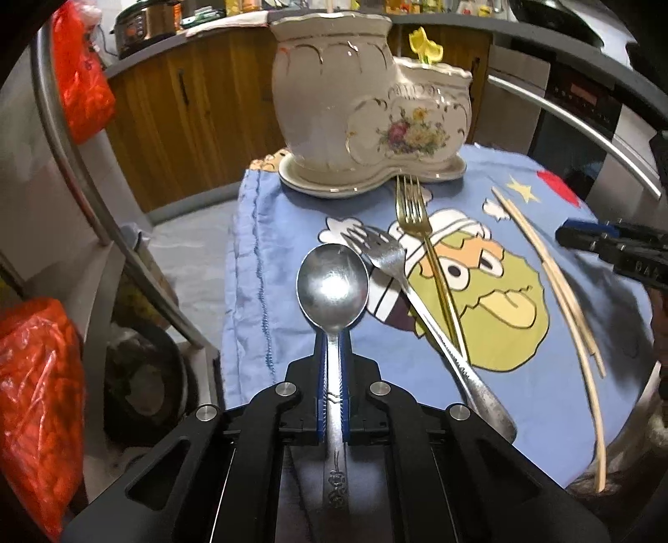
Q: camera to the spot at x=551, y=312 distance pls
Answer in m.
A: 0.139 metres
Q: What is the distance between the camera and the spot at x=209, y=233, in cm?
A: 95.3 centimetres
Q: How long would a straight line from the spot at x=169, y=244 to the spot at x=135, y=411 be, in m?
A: 0.753 metres
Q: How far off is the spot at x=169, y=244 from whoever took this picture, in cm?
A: 92.9 centimetres
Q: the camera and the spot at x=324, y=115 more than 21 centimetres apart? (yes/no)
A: No
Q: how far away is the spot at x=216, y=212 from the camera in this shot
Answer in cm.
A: 103.4 centimetres
